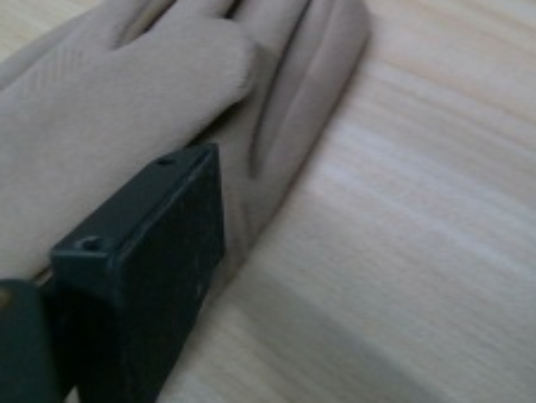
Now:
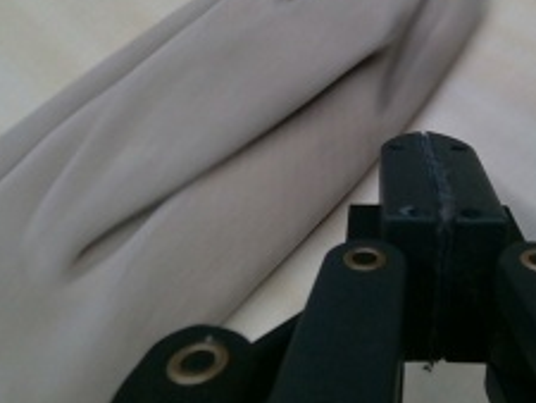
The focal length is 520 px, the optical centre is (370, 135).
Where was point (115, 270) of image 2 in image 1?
out of view
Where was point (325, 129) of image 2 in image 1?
hidden
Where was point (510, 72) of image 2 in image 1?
[408, 105]
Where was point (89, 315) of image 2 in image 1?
out of view
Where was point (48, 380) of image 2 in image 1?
out of view
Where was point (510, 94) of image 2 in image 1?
[411, 131]
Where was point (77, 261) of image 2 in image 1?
out of view
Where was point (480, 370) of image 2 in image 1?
out of view
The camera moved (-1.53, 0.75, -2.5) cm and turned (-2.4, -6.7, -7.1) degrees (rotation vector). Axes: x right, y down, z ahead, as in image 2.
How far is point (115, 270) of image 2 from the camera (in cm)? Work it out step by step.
In image 1: out of view, so can't triangulate
Estimated depth ≈ 10.7 cm
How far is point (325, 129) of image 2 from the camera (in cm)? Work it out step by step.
In image 1: hidden, so can't triangulate
Estimated depth ≈ 12.6 cm
